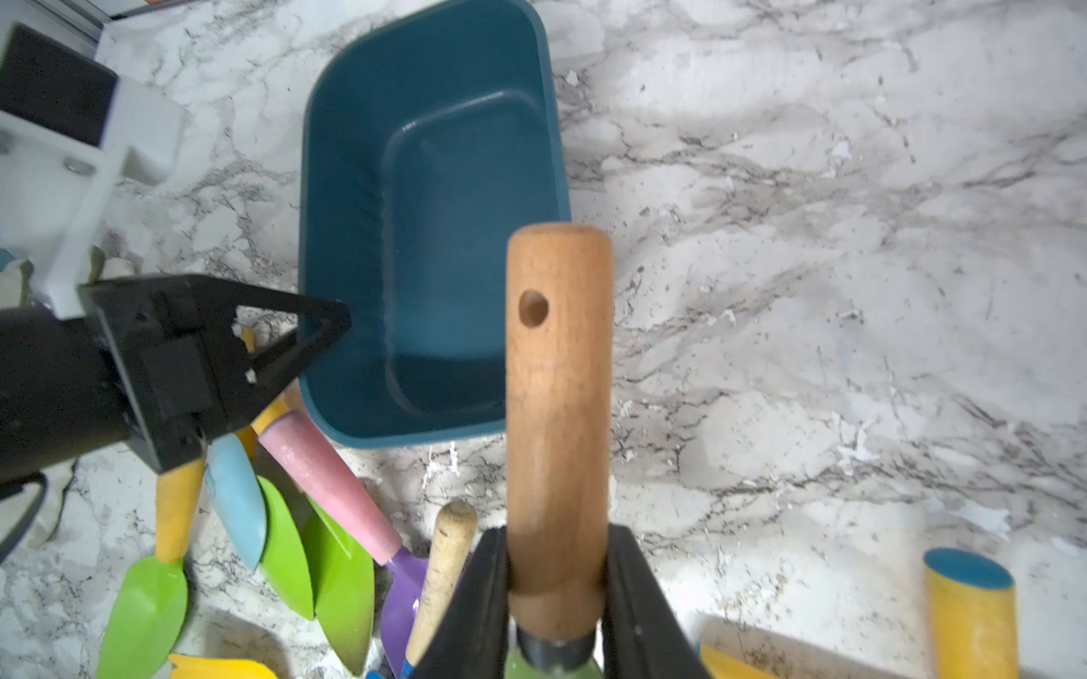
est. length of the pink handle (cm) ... 9.9
